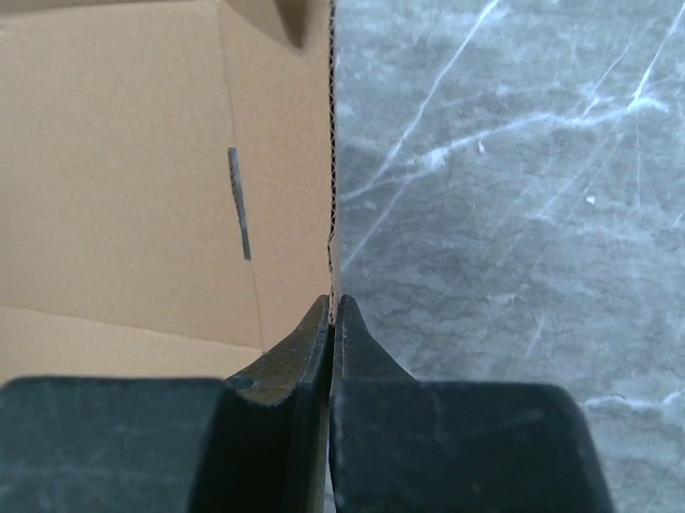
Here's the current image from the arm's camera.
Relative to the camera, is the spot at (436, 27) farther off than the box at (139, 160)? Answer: Yes
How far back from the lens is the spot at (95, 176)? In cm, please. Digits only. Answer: 22.3
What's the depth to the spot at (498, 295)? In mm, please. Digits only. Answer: 264
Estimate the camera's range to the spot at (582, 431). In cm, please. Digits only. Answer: 3.2
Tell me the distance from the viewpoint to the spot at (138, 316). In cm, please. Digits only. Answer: 25.5
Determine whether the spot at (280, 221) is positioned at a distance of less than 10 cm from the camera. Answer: No
